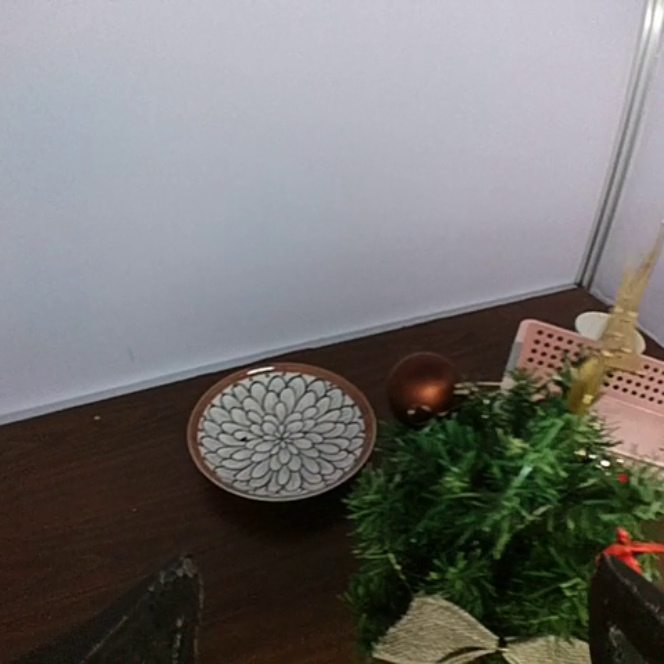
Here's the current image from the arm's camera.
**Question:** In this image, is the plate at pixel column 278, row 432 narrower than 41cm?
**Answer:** yes

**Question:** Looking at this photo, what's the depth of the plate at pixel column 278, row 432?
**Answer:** 51.7cm

